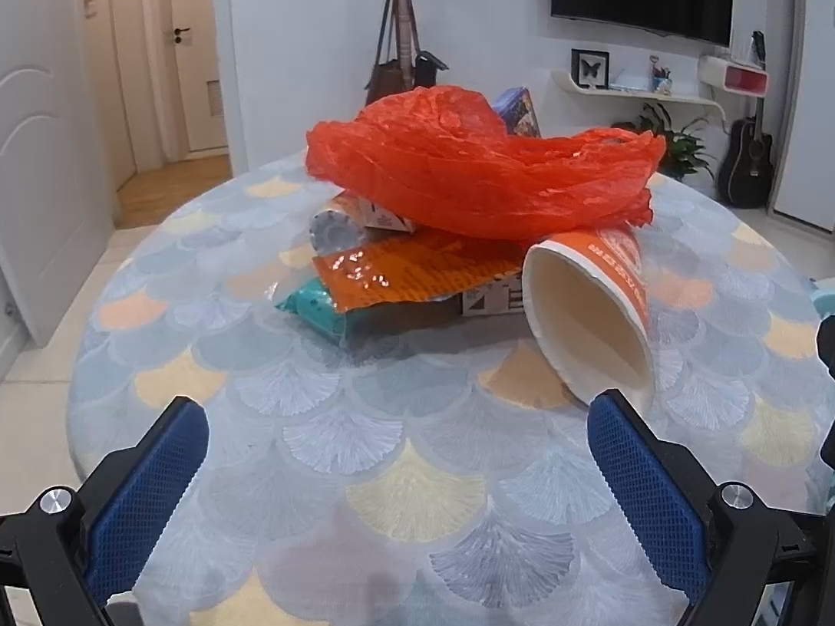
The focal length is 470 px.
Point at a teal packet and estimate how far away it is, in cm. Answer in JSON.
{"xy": [315, 304], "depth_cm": 28.9}
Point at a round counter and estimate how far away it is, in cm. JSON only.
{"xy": [399, 496], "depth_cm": 20.2}
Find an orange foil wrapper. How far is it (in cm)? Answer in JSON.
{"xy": [407, 278], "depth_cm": 26.5}
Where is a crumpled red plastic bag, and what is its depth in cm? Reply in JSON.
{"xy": [476, 166], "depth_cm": 23.1}
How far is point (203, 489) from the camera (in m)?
0.203
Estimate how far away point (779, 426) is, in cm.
20.3
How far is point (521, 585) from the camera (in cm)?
15.9
